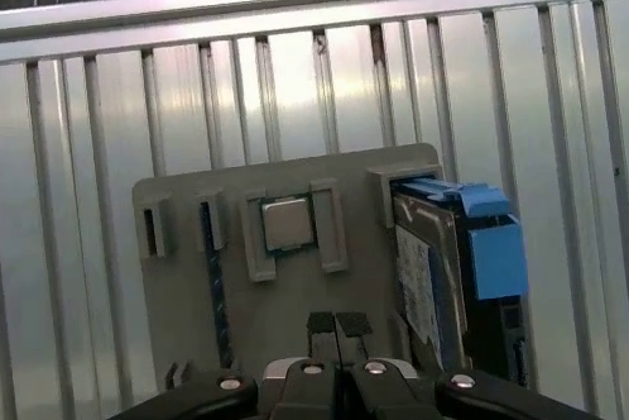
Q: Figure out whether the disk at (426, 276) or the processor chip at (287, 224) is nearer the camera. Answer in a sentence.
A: Between the processor chip at (287, 224) and the disk at (426, 276), the one that comes first in depth is the disk.
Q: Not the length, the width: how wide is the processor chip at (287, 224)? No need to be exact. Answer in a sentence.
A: Width-wise, the processor chip at (287, 224) comes in at 3 cm.
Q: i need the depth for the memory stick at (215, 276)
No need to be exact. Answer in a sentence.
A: The distance from the camera to the memory stick at (215, 276) is 32 cm.
